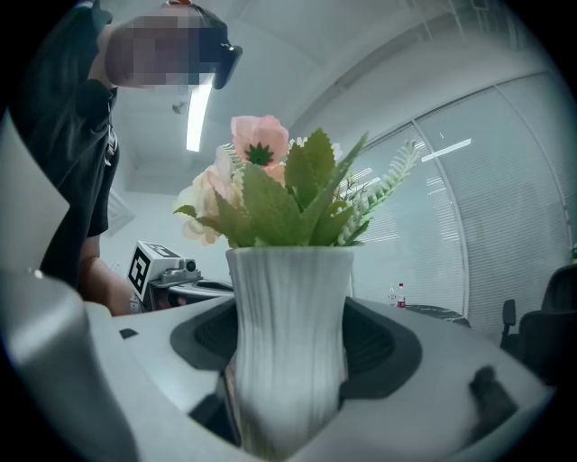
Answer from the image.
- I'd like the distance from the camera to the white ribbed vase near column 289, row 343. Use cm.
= 5.5
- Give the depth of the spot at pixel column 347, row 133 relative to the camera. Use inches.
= 59.8
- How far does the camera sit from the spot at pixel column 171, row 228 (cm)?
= 244.6
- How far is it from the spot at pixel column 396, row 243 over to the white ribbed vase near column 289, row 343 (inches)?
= 56.5
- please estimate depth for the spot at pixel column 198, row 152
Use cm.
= 231.9
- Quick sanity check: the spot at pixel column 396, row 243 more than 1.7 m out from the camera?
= nope
